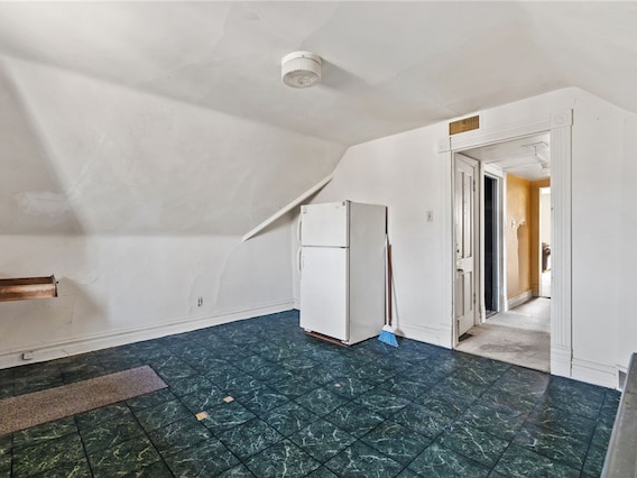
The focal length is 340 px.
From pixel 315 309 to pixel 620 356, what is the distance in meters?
2.67

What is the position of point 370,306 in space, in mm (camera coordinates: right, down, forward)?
(585, 772, 3944)

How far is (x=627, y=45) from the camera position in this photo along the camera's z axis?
5.26ft

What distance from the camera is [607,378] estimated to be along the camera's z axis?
9.11ft

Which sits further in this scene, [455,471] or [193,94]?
[193,94]

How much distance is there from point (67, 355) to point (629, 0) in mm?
4590

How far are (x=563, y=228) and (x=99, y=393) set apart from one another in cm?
392

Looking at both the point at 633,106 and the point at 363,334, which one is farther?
the point at 363,334

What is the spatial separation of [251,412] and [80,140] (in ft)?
8.18

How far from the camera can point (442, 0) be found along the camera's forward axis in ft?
5.63

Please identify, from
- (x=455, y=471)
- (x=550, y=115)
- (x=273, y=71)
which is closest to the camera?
(x=455, y=471)

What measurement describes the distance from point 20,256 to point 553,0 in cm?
428

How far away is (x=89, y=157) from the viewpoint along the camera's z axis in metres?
2.84

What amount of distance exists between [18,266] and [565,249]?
484 centimetres

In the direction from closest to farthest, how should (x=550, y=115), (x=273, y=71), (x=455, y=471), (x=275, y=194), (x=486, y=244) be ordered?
1. (x=455, y=471)
2. (x=273, y=71)
3. (x=550, y=115)
4. (x=275, y=194)
5. (x=486, y=244)

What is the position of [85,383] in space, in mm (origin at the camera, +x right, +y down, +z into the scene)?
(-1899, 1175, 2722)

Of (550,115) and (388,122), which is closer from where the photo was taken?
(550,115)

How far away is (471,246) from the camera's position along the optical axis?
4.44 metres

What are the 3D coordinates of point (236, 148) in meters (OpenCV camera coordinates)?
(-0.87, -0.95, 3.59)

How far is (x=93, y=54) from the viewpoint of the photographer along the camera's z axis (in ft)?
6.90

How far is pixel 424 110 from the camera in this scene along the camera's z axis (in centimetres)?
328

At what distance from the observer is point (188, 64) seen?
7.45 ft

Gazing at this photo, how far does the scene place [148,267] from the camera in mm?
3926
